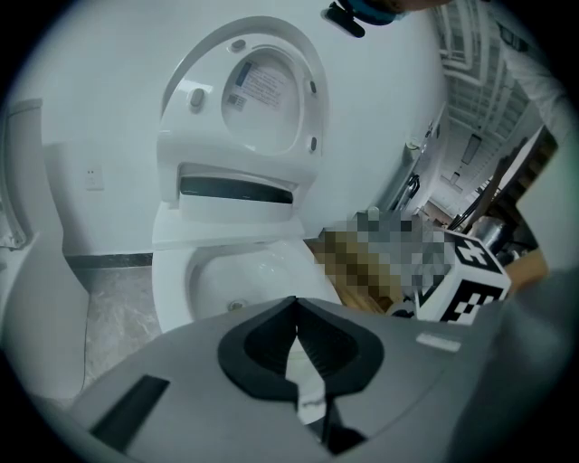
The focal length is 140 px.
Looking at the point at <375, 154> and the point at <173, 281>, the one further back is the point at <375, 154>.
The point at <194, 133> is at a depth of 18.4cm.
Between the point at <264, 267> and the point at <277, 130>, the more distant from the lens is the point at <264, 267>.
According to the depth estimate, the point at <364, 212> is 132.3cm from the camera.
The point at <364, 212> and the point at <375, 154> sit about 62.6cm from each other.
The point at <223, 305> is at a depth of 36.9cm.
